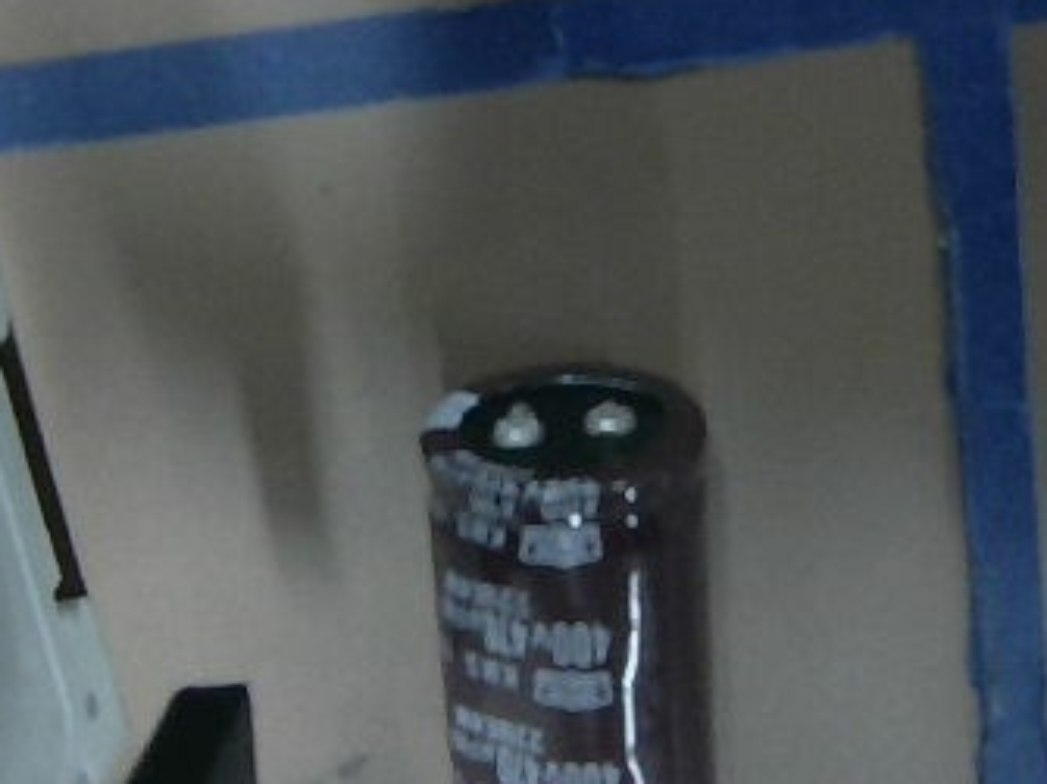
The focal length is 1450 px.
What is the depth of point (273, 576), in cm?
17.8
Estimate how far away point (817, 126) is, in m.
0.16
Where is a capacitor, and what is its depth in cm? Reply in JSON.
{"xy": [567, 470], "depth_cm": 14.3}
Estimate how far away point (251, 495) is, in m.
0.17
